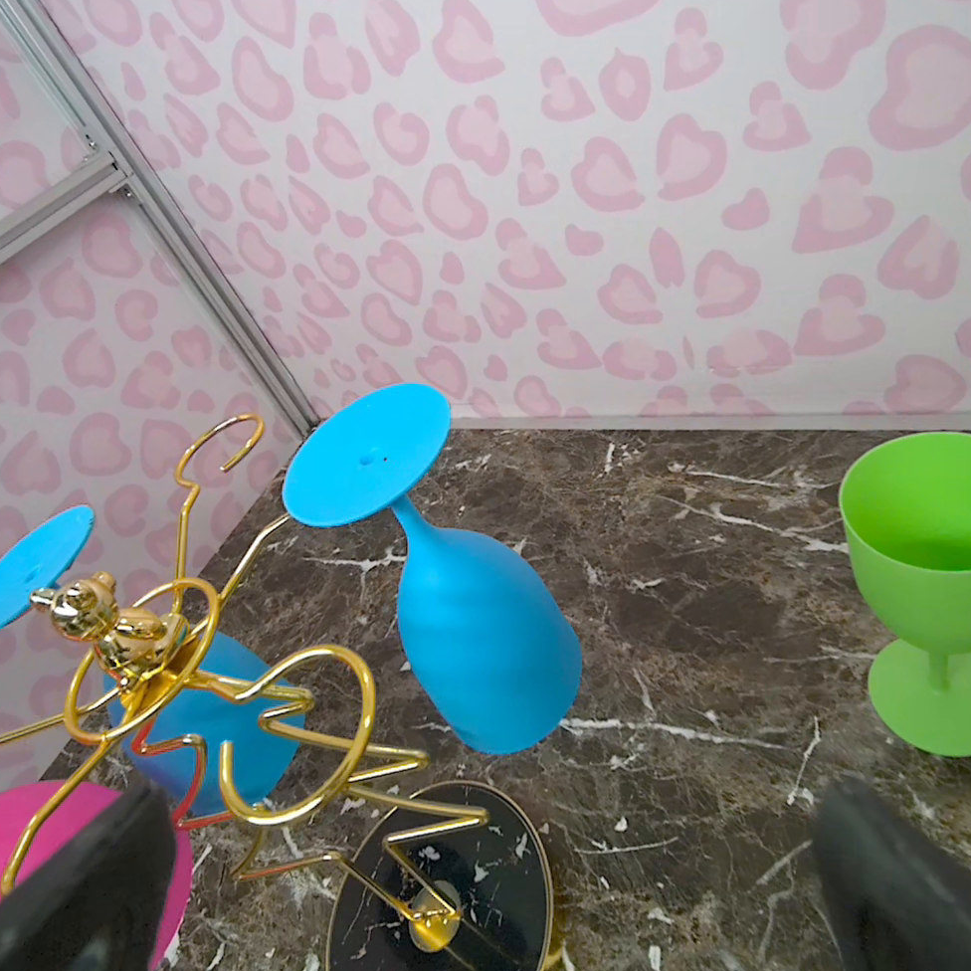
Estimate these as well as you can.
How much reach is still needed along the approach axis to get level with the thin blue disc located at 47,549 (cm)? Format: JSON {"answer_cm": 21.1}
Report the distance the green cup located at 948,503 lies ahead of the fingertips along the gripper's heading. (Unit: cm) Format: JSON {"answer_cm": 23.2}
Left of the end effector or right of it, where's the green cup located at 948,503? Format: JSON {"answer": "right"}
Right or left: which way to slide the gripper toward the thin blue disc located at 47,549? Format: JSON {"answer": "left"}
